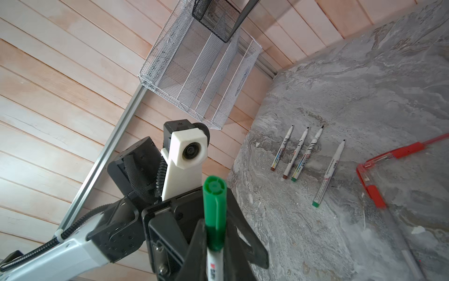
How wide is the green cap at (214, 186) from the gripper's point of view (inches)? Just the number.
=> 0.4
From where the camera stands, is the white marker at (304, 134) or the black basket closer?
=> white marker
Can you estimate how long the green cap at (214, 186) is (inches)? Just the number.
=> 1.5
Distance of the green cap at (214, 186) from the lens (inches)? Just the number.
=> 3.0
